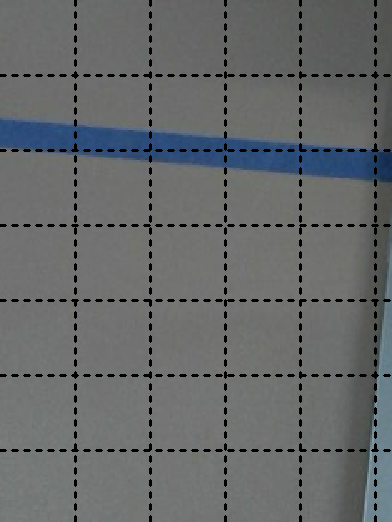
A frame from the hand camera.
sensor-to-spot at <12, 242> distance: 9 inches
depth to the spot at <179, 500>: 9 inches
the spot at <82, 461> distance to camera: 9 inches
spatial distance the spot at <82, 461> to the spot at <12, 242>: 3 inches
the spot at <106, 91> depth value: 9 inches
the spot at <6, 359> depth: 9 inches
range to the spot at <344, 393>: 8 inches
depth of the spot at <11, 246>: 9 inches
